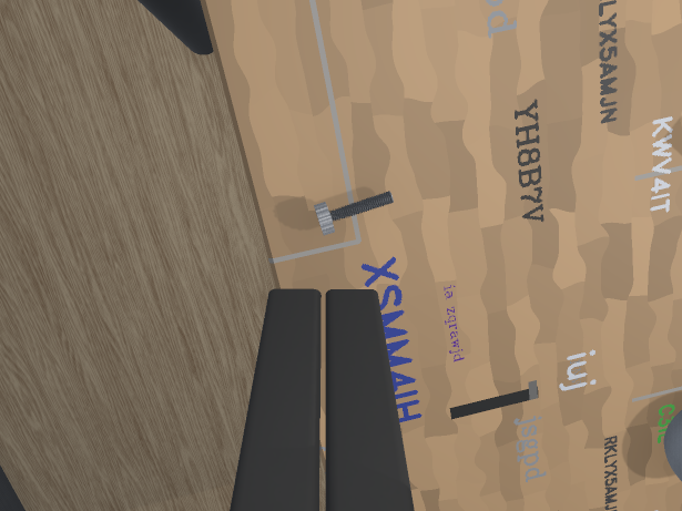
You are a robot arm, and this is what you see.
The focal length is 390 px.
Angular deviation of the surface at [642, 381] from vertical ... 90 degrees
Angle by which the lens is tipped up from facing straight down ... 18 degrees
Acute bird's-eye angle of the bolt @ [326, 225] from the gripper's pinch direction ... 18 degrees
